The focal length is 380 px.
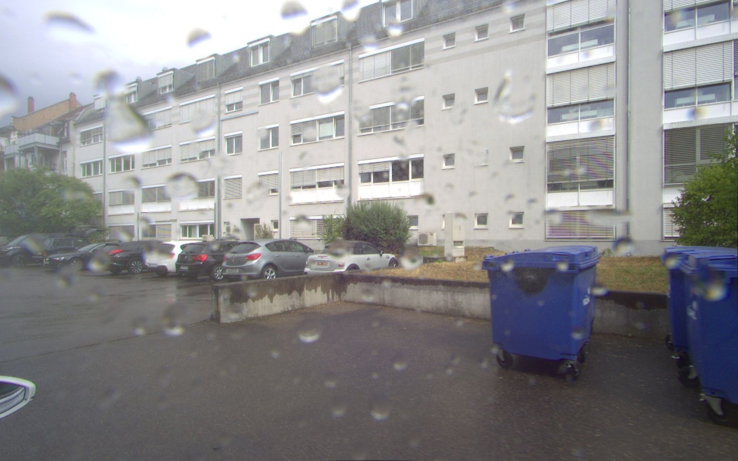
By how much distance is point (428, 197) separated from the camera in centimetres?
2041

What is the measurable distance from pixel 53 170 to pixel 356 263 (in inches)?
1690

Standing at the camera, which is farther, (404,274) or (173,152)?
(173,152)

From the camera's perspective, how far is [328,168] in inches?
932

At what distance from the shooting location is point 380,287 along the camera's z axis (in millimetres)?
8119

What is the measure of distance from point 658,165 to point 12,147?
6071 cm

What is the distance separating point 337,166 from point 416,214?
6022 mm

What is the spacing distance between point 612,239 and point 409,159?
34.4ft

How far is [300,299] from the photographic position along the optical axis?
7.73m

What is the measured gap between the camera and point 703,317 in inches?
128

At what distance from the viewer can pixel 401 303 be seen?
7791 millimetres

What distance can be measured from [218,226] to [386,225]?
56.5ft

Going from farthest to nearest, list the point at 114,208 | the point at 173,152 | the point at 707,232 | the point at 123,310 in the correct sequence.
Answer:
the point at 114,208 > the point at 173,152 > the point at 707,232 > the point at 123,310

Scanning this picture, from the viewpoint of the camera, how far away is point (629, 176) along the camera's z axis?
16.0 metres

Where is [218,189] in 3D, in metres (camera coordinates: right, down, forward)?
(-11.42, -3.44, 28.44)

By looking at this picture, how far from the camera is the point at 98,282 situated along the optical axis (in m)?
13.1

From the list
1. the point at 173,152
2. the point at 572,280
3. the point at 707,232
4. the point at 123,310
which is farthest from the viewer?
the point at 173,152

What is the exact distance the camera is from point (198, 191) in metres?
29.7

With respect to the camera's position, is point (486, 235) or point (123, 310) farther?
point (486, 235)

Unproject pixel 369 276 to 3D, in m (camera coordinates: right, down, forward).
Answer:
(-0.01, 0.81, 8.28)

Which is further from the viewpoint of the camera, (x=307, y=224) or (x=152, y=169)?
(x=152, y=169)

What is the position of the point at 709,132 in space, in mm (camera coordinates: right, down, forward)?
(13332, -3957, 14781)

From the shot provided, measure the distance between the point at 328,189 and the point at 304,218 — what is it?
2.45 metres
